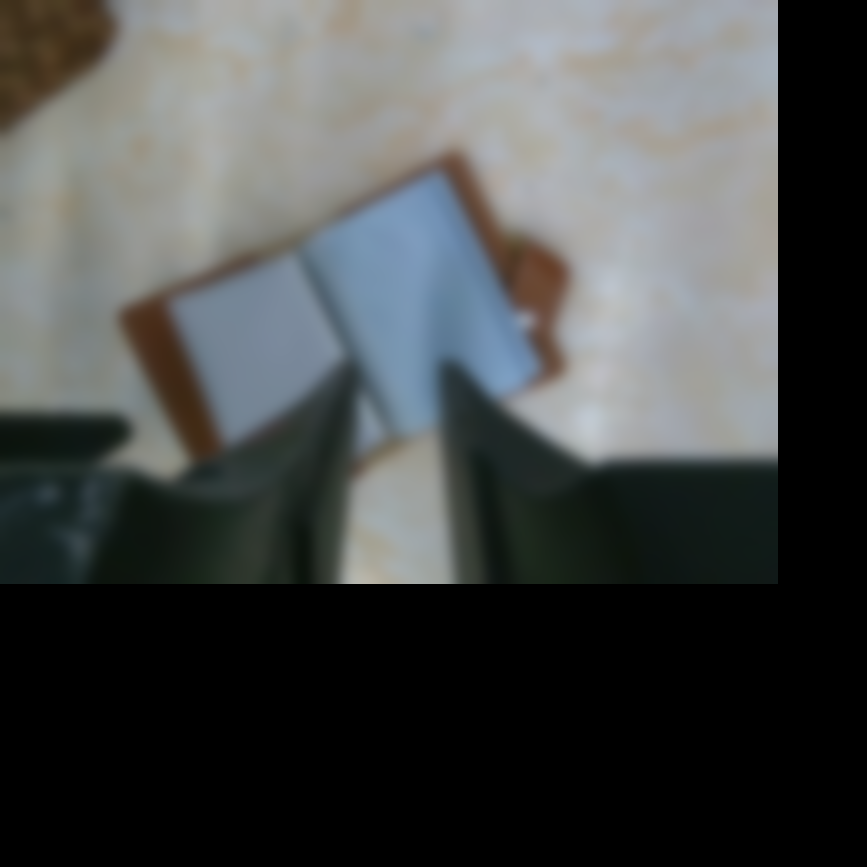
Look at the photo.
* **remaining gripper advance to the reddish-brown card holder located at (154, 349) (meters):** 0.033
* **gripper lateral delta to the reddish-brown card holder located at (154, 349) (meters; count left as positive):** 0.095
